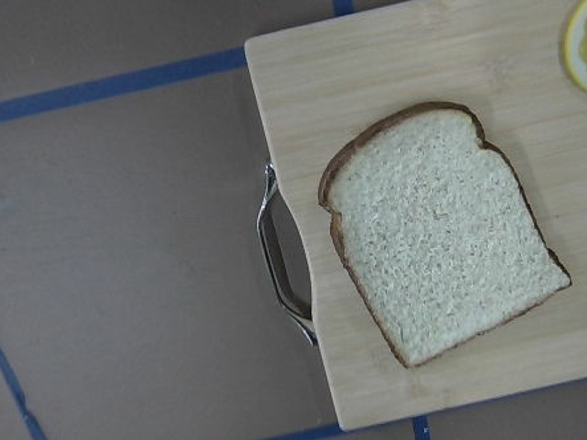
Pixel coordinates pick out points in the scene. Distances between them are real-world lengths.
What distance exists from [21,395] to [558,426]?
348 mm

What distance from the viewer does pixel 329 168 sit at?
12.52 inches

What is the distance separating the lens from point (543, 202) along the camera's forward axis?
0.336m

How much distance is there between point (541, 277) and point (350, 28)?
0.565 ft

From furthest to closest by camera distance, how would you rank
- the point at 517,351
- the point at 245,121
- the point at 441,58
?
1. the point at 517,351
2. the point at 245,121
3. the point at 441,58

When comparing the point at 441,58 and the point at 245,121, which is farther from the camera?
the point at 245,121

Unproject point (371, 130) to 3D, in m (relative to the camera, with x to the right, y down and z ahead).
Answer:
(0.040, -0.046, 0.314)

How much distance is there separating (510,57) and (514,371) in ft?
0.620

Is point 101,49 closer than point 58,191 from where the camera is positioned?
Yes

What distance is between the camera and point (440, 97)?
0.317m

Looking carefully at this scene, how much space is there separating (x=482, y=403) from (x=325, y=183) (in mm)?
192

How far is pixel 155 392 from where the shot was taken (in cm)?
38.7

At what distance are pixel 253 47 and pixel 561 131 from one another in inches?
6.63

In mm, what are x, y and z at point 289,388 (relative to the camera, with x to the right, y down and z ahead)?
(-2, 108, 387)

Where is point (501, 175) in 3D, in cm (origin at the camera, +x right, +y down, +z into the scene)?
(10.9, -2.3, 31.7)

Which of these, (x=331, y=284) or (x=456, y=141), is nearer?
(x=456, y=141)

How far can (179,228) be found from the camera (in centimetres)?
35.3

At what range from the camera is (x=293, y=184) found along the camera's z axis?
33.0 centimetres

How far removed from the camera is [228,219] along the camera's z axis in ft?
1.153

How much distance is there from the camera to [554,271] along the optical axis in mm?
334

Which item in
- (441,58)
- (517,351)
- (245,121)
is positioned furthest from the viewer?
(517,351)

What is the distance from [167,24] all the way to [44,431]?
0.263 metres

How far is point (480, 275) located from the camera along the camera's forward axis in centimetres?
33.8
